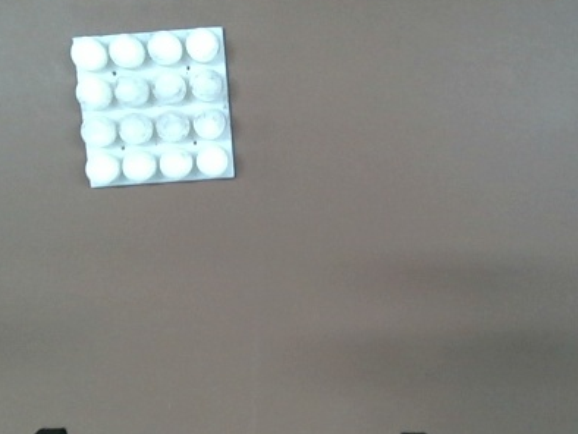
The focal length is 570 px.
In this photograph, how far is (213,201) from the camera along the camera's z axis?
0.508 meters

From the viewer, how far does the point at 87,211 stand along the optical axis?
506 millimetres

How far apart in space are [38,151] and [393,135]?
31.3cm

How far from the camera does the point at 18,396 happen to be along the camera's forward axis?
1.731 feet

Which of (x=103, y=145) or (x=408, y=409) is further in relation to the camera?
(x=408, y=409)

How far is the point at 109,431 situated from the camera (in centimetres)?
53.6

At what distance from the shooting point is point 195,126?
488 mm

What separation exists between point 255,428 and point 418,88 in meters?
0.350

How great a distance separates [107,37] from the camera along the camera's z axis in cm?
48.0

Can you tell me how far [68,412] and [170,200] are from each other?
231 millimetres

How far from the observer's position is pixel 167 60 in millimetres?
477

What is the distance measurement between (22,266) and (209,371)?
197 millimetres

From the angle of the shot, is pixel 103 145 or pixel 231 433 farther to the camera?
pixel 231 433

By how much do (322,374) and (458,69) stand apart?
11.89 inches

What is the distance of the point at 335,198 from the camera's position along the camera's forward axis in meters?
0.510

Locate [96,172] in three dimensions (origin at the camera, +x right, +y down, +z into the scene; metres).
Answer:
(-0.169, -0.039, 0.495)

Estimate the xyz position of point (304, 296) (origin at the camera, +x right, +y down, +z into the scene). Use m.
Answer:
(0.014, 0.074, 0.522)

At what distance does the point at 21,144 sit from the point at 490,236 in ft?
1.404

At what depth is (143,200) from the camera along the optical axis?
0.506 meters

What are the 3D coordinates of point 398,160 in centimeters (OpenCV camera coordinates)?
(9.6, -5.0, 50.7)

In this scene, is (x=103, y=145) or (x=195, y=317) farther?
(x=195, y=317)
